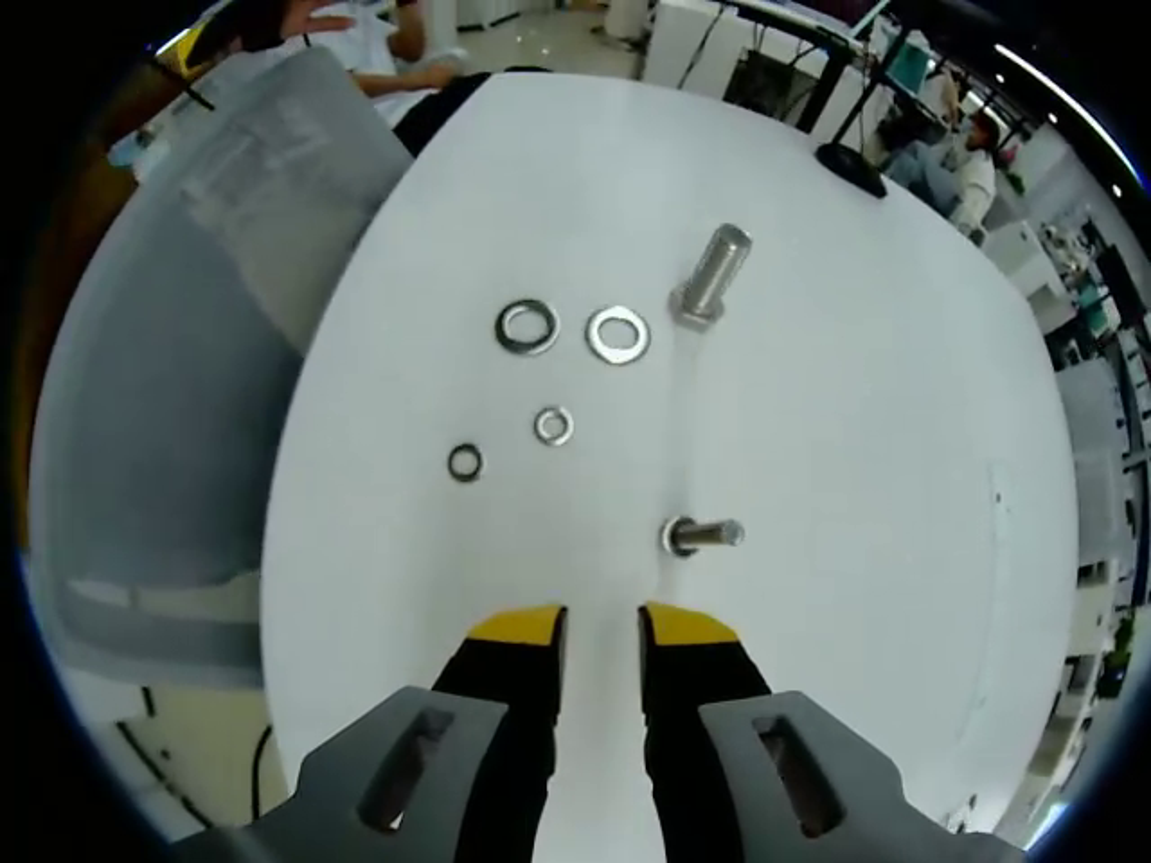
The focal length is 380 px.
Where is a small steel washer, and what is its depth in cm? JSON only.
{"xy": [513, 310], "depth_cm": 20.2}
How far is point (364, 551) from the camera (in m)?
0.161
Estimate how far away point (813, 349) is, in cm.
21.5
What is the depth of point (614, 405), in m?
0.191
